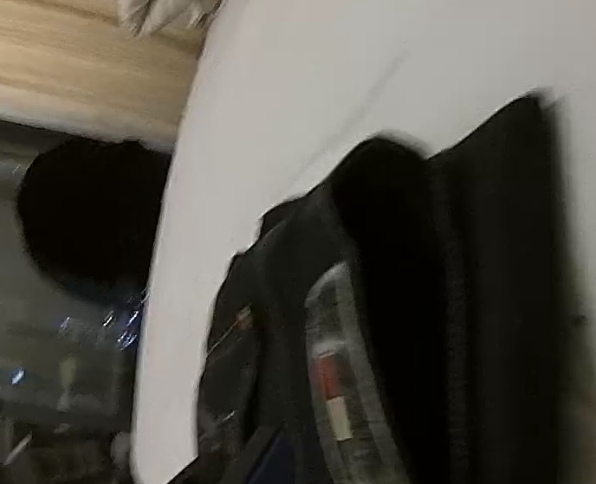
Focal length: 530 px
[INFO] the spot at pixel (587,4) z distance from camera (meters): 0.163
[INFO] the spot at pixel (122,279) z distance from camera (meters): 2.086
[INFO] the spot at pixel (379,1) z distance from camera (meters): 0.356
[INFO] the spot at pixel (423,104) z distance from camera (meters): 0.258
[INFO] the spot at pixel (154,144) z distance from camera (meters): 2.399
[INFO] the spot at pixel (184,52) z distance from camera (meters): 2.531
